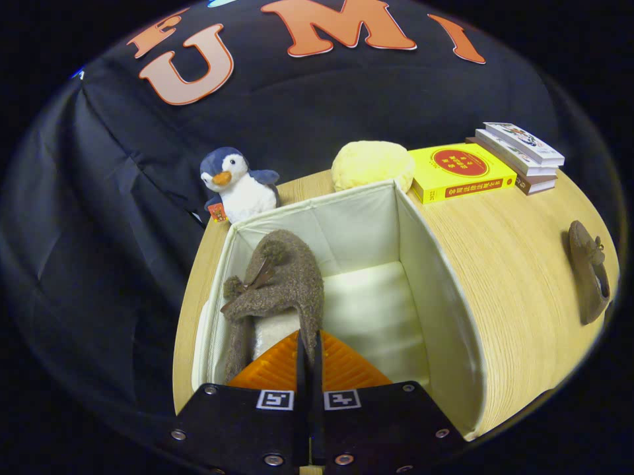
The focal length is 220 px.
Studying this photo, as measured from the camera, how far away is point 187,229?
77.8 cm

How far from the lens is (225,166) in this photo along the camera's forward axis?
364mm

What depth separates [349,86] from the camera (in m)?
0.436

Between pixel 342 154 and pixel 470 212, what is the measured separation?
28.4 cm

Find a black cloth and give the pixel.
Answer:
(100,198)

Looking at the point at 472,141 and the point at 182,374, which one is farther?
the point at 472,141

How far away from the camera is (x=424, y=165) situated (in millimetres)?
418

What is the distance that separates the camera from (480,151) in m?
0.401

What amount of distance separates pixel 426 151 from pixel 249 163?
52.1 cm

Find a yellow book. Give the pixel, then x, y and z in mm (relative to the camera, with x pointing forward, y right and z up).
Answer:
(459, 173), at (369, 303, 160)

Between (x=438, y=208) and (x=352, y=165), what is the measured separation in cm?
19.1

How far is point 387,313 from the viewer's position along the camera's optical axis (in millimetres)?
258

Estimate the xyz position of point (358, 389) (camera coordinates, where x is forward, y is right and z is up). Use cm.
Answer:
(6.3, 1.7, -6.7)

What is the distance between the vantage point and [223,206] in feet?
1.495

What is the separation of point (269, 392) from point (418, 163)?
51.7 cm

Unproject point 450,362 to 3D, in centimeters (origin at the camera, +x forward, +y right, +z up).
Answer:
(12.1, 10.9, -11.4)

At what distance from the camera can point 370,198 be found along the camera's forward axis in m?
0.219

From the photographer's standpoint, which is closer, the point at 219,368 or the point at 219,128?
the point at 219,368

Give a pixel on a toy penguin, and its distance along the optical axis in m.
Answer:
(238, 185), 0.408 m

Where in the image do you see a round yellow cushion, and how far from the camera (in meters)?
(372, 164), 0.344 meters

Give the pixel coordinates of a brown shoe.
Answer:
(590, 271)

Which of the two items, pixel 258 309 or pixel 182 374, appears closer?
pixel 258 309

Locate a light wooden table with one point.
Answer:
[509,263]
